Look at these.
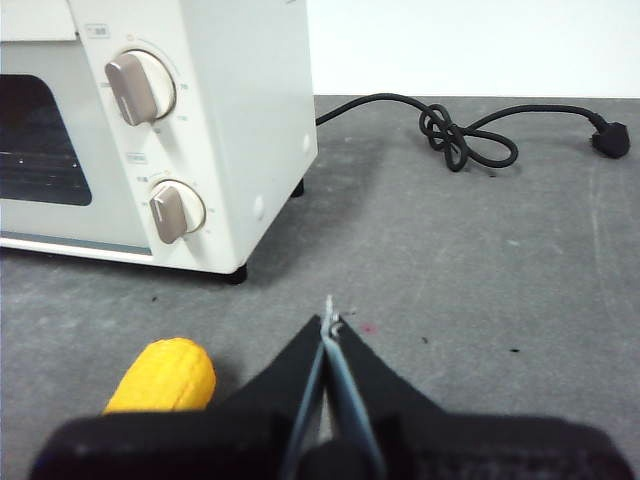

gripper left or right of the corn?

right

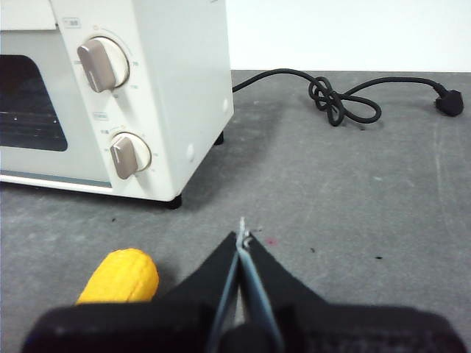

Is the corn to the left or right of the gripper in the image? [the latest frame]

left

